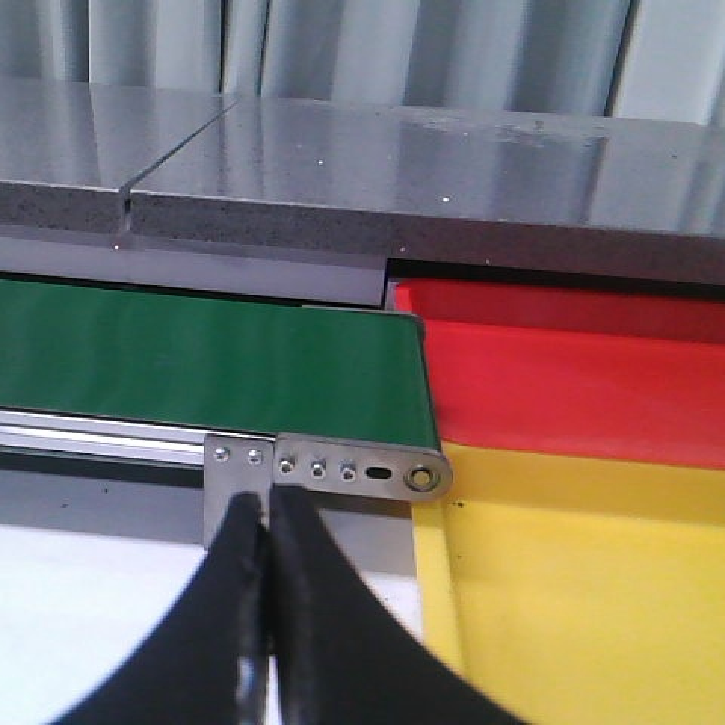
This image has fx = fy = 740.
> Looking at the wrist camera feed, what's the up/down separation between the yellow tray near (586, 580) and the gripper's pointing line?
down 161mm
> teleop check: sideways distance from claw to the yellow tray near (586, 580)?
right 152mm
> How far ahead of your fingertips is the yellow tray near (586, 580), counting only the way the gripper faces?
200mm
